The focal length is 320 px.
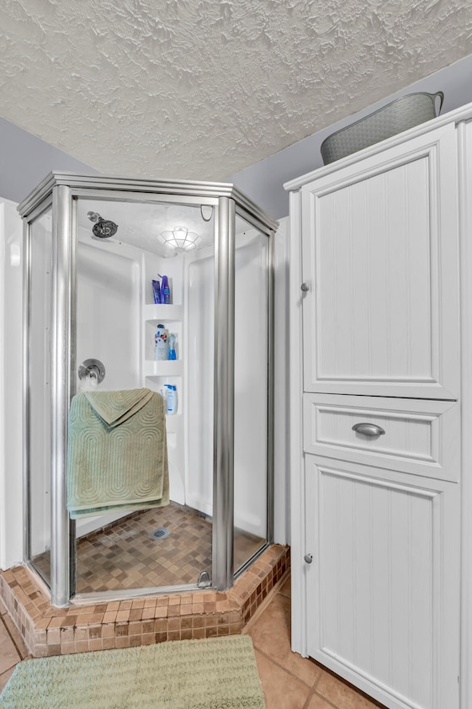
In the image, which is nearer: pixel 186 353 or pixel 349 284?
pixel 349 284

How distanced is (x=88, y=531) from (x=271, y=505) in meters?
0.83

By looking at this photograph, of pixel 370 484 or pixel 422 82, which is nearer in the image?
pixel 370 484

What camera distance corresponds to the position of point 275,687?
3.10 feet

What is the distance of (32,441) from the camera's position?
1330mm

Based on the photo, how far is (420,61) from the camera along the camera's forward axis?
1202 mm

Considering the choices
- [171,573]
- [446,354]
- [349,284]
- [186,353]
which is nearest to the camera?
[446,354]

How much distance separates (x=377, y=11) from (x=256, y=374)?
4.09 ft

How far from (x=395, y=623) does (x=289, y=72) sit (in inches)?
71.8

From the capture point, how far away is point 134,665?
3.22 feet

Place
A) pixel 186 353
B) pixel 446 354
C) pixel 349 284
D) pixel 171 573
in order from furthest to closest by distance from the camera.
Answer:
pixel 186 353, pixel 171 573, pixel 349 284, pixel 446 354

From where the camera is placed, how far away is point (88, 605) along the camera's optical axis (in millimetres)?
1097

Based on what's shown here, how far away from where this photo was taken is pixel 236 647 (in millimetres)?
1061

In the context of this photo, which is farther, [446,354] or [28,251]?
[28,251]

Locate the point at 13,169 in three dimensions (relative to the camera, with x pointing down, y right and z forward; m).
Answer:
(-0.82, -0.99, 1.42)

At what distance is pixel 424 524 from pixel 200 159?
5.93 feet

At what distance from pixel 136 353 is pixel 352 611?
124 centimetres

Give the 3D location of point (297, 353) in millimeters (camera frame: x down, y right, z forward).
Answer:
(-1, 211, 1116)

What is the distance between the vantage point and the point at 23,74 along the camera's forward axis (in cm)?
119

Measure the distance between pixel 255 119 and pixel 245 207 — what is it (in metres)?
0.41

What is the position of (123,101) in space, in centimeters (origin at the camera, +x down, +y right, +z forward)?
(-101, -46, 131)

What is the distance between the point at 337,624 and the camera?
3.22ft

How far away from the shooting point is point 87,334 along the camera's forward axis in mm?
1285
